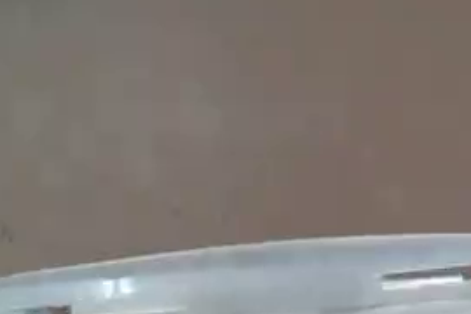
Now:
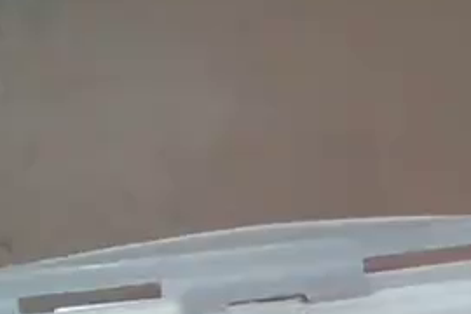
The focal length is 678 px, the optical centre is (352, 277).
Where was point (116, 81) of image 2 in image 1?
[118, 81]
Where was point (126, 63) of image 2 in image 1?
[128, 64]
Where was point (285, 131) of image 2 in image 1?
[278, 135]
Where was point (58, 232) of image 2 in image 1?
[58, 224]
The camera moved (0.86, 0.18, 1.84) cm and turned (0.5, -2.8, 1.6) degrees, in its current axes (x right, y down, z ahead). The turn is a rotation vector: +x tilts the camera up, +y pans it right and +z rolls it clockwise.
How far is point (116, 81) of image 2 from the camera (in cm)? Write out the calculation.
Match in image 1: (118, 81)
Lens distortion: small
With the camera's turn undone = (118, 81) rotated by (-0.5, 2.8, -1.6) degrees = (150, 96)
Parallax in x = 150 − 116 = 34 px
Pixels from centre = 150 − 352 = -202 px
Depth = (focal length × move right − pixels from centre × move ahead) / parallax = (678 × 0.86 − (-202) × 1.84) / 34 = (583.08 − (-371.68)) / 34 = 954.76 / 34 = 28.1 cm
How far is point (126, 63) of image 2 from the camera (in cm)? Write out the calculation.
Match in image 1: (128, 64)
Lens distortion: small
With the camera's turn undone = (128, 64) rotated by (-0.5, 2.8, -1.6) degrees = (159, 79)
Parallax in x = 159 − 126 = 33 px
Pixels from centre = 159 − 352 = -193 px
Depth = (focal length × move right − pixels from centre × move ahead) / parallax = (678 × 0.86 − (-193) × 1.84) / 33 = (583.08 − (-355.12)) / 33 = 938.2 / 33 = 28.4 cm
